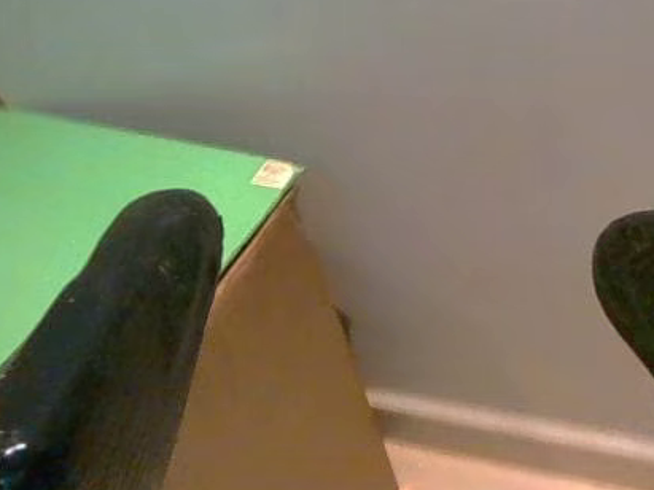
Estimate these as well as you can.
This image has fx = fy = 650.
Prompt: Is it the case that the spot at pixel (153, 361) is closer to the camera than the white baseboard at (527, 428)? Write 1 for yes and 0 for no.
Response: 1

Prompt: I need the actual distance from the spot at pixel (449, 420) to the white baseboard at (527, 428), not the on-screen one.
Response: about 9.5 cm

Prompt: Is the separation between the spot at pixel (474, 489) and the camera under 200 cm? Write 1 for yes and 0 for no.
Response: 1

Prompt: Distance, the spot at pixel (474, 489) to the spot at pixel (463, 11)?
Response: about 61.4 cm

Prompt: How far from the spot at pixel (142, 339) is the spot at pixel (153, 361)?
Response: about 0.3 cm

